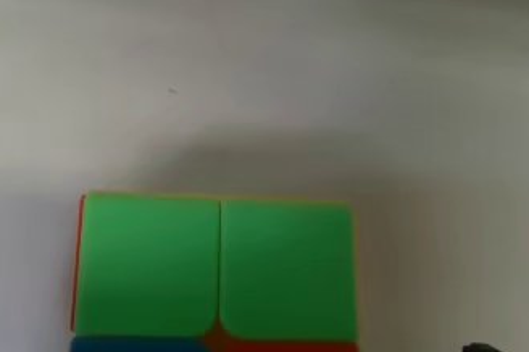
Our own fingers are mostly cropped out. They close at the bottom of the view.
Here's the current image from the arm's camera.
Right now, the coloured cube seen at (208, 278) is 0.7 in from the gripper tips.
